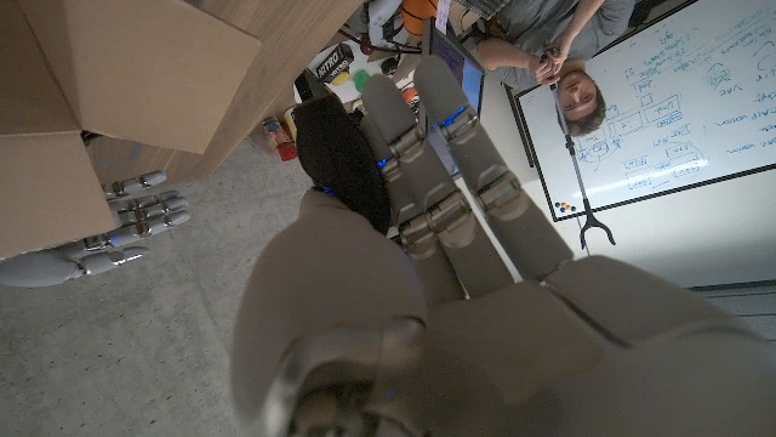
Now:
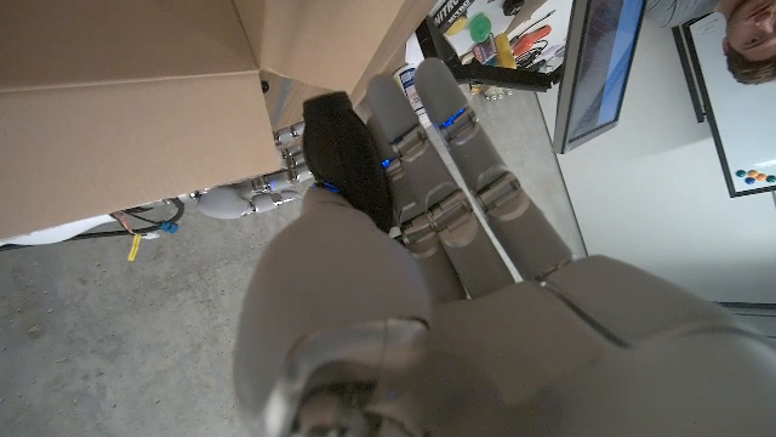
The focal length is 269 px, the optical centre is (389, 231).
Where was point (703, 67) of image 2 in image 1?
[530, 127]
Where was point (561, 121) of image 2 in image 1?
hidden
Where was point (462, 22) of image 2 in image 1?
[345, 76]
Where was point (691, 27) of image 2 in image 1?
[520, 98]
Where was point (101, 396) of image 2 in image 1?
out of view
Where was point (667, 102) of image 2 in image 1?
[511, 150]
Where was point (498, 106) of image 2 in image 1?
hidden
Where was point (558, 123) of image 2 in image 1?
hidden
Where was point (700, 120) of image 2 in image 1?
[531, 166]
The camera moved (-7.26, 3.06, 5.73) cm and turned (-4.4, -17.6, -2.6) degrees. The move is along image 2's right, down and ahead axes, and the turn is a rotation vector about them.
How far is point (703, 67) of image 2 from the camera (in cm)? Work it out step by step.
Same point in image 1: (530, 127)
Lens distortion: small, but non-square pixels can throw off triangulation
Estimated depth ≈ 125.3 cm
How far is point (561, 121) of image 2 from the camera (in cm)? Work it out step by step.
Same point in image 1: hidden, so can't triangulate
Estimated depth ≈ 56.2 cm
